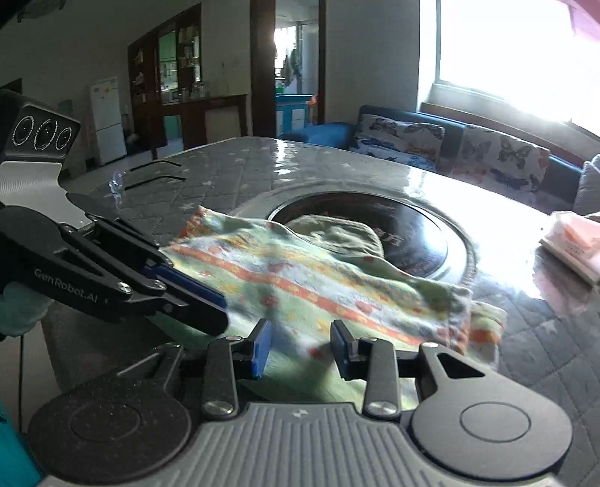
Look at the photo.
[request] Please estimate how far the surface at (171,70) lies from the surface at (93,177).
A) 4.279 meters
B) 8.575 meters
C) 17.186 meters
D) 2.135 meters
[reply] D) 2.135 meters
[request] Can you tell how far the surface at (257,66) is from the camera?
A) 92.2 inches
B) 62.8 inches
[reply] A) 92.2 inches
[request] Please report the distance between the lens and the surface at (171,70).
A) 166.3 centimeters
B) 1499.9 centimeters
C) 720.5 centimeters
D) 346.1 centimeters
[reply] D) 346.1 centimeters
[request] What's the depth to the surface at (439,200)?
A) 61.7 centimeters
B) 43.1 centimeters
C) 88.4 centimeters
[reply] B) 43.1 centimeters
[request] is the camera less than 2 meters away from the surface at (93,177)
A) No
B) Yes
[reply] A) No
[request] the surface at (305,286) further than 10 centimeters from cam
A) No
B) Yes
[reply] B) Yes
